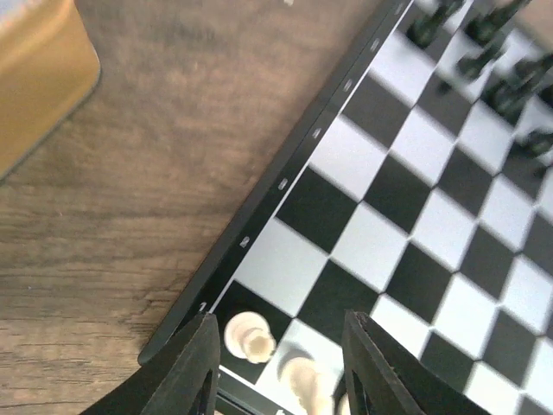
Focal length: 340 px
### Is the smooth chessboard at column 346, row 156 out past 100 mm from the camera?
Yep

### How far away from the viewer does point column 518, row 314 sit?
Around 179 mm

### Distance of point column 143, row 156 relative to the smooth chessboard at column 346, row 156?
Around 97 mm

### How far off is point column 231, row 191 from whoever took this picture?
Around 165 mm

